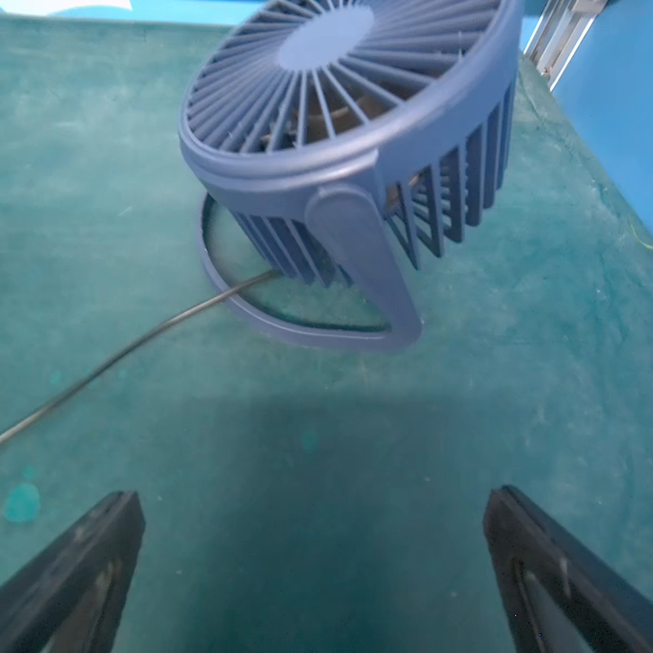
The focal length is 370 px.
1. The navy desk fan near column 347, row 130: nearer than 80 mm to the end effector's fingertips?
no
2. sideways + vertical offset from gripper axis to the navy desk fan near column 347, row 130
right by 8 mm, then up by 84 mm
